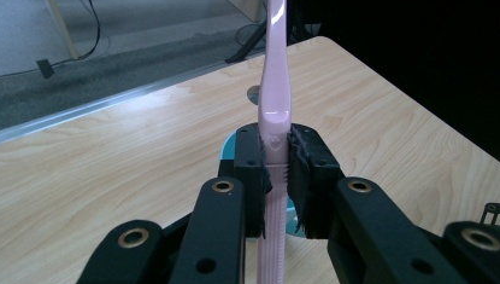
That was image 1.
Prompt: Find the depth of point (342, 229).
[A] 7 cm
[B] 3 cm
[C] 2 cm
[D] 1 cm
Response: A

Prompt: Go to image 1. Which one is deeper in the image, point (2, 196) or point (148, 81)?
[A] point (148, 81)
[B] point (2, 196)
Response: A

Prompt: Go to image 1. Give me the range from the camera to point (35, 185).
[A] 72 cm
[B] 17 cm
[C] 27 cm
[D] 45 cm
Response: C

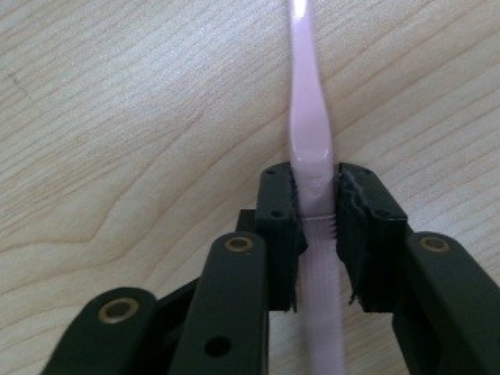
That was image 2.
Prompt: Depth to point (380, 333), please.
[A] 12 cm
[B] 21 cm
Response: A

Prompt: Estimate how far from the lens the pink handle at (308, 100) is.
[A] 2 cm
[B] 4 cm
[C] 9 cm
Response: C

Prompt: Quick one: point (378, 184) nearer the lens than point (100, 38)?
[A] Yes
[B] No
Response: A

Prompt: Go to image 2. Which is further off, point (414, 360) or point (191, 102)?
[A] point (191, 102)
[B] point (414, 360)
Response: A

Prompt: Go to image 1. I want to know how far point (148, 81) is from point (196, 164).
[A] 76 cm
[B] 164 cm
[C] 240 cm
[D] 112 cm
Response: D

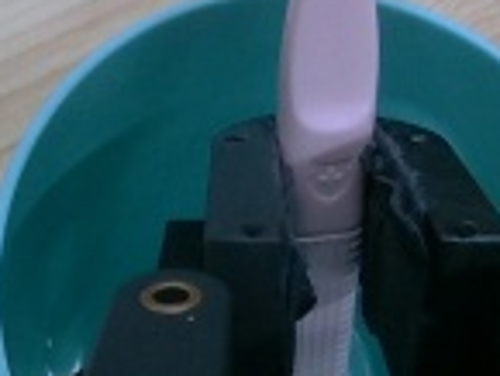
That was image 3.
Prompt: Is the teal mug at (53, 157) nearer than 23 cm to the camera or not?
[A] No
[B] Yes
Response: B

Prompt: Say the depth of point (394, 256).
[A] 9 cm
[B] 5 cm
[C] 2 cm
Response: A

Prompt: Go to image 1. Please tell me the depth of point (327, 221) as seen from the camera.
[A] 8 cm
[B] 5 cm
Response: A

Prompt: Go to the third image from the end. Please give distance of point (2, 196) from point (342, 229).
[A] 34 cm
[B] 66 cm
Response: A

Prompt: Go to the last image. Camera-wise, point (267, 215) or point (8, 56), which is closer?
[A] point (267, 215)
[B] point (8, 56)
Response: A

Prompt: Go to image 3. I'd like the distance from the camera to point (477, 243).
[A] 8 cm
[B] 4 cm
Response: A

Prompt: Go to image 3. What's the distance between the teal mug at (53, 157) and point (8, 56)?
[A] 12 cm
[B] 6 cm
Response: A

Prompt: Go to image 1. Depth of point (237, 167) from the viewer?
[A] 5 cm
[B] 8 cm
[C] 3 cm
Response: B

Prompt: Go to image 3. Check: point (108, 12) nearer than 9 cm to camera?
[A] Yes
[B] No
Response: B

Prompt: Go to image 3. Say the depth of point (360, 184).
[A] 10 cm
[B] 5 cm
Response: A

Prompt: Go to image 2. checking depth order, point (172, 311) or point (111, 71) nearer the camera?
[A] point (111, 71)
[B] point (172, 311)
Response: B

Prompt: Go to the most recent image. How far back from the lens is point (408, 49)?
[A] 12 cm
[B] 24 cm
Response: A

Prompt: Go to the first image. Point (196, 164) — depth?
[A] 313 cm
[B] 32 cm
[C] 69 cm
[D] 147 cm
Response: B

